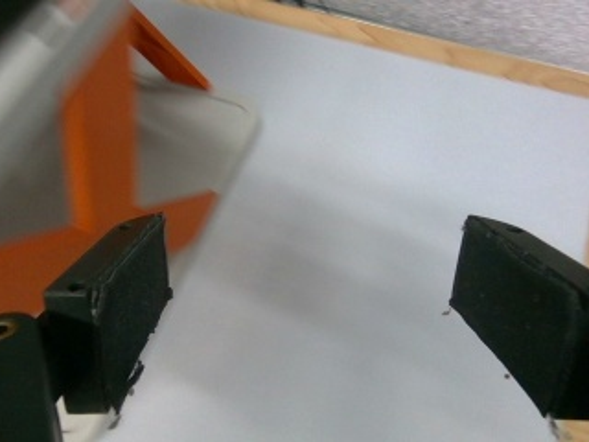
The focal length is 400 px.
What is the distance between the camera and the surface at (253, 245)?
Around 10.5 in.

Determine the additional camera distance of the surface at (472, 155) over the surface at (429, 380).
Around 2.2 in.

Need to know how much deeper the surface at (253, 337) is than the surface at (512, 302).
Around 6.4 in.

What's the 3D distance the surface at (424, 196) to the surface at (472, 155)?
Around 1.9 in.

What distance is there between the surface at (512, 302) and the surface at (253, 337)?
Around 7.3 in.

